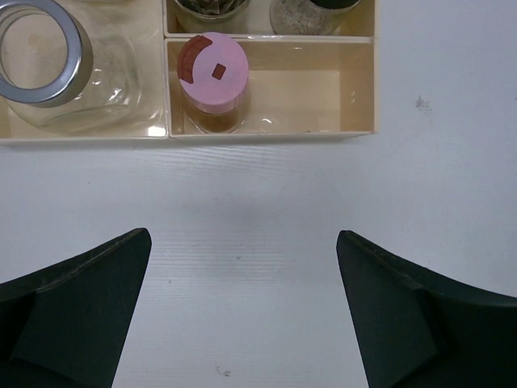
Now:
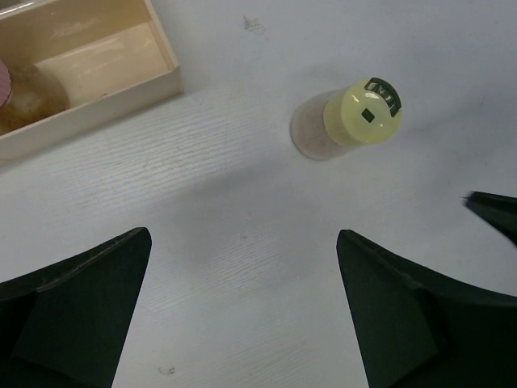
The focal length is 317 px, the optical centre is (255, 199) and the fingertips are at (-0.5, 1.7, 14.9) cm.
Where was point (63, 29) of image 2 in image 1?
[282, 57]
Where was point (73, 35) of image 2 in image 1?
[280, 62]
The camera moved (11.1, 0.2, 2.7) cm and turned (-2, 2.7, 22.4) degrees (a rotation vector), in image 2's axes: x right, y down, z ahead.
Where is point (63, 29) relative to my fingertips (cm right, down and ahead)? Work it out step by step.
In image 1: (282, 57)
Lens distortion: small
With the camera's turn undone = (282, 57) rotated by (2, -2.7, -22.4) degrees = (208, 47)
Disparity in x = 208 - 63 = 145 px
Pixels from centre = 208 - 255 = -47 px
Depth = (focal length * move right - pixels from centre * move ahead) / disparity = (317 * 11.1 - (-47) * 2.7) / 145 = (3518.7 - (-126.9)) / 145 = 3645.6 / 145 = 25.1 cm
Right of the camera ~ -15.4 cm
Down from the camera ~ -13.6 cm
From the fingertips = (right, down, depth) - fingertips = (-15.4, -13.6, 25.1) - (-0.5, 1.7, 14.9) = (-14.9, -15.3, 10.2) cm
Is that point where the fingertips would close? no
